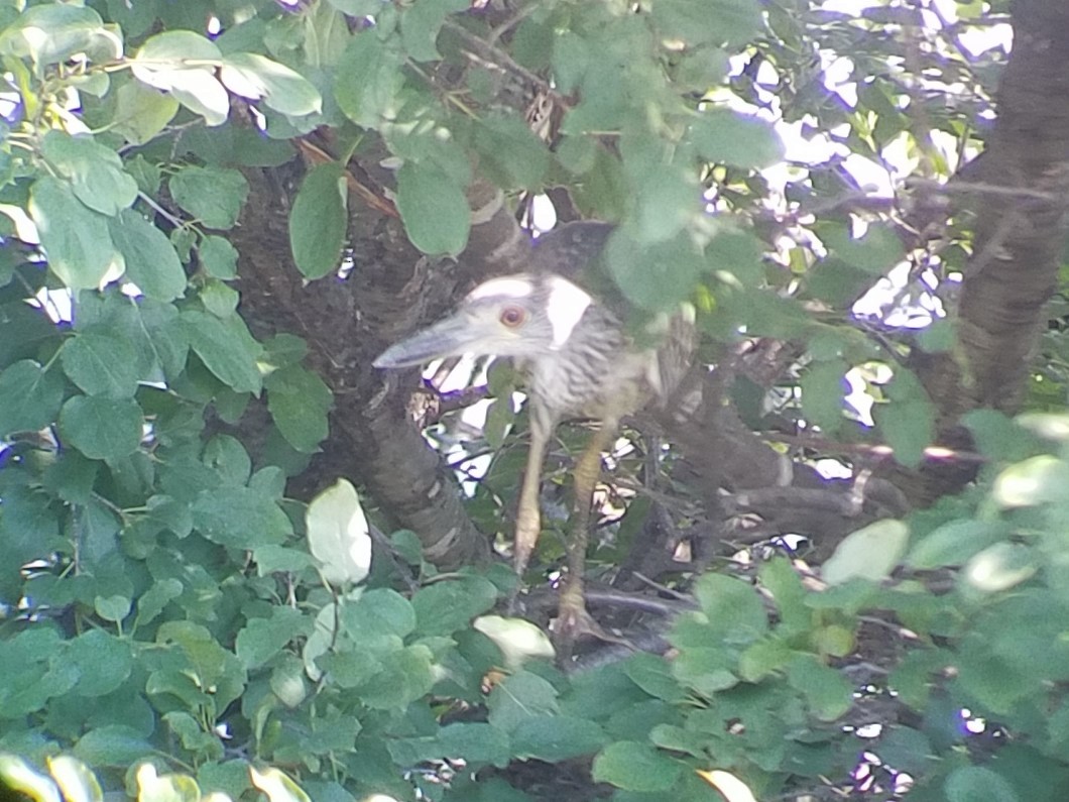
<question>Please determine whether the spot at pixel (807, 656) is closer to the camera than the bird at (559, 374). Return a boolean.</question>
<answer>True</answer>
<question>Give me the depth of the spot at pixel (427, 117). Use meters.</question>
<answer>About 1.069 m from the camera.</answer>
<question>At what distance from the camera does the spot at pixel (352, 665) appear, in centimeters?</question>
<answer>The depth is 98.9 cm.</answer>
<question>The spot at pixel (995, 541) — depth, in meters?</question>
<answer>Maybe 0.904 m.</answer>
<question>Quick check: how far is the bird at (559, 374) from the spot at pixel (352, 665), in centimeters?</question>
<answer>I get 48.4 cm.</answer>
